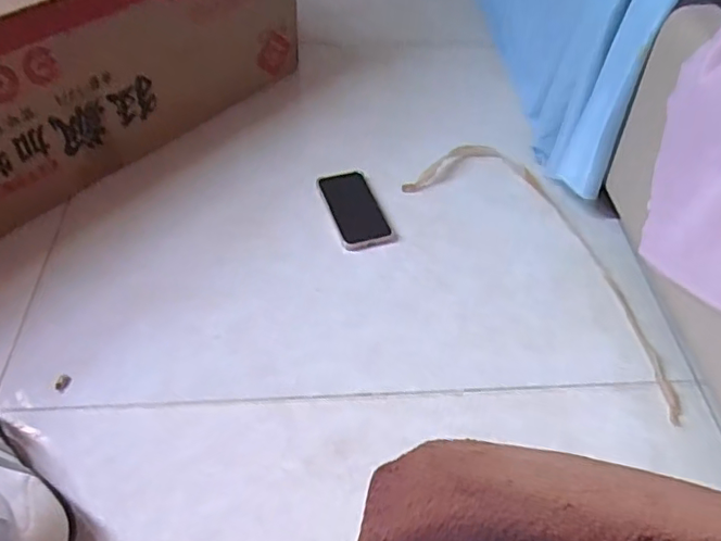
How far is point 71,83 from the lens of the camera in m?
0.797

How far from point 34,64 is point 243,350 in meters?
0.421

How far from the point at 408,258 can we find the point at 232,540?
416 mm

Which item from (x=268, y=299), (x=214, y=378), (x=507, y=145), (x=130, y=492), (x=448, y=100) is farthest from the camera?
(x=448, y=100)

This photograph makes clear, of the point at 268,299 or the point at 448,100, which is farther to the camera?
the point at 448,100

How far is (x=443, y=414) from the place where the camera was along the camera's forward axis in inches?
27.59

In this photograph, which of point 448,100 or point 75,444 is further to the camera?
point 448,100

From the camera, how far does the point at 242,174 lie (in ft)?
3.100

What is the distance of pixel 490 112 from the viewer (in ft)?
3.609

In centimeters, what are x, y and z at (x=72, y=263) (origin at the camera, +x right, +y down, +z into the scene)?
(-38.0, -0.9, 82.6)

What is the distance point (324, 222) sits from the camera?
0.887 metres

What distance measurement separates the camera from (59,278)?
80.7 cm

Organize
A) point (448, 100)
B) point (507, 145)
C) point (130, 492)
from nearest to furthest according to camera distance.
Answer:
point (130, 492)
point (507, 145)
point (448, 100)

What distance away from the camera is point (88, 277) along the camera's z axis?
0.807 m

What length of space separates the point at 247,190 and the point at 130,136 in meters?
0.198

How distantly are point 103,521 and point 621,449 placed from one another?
546mm

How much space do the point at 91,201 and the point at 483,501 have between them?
0.777 m

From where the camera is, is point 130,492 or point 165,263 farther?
point 165,263

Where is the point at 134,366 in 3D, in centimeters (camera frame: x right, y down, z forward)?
(-26.3, 11.2, 72.6)

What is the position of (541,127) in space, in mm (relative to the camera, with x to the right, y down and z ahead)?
(285, -225, 976)

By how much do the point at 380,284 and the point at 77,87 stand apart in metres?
0.469

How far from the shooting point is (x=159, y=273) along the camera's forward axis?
2.636 ft

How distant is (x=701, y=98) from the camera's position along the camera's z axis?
2.100 feet
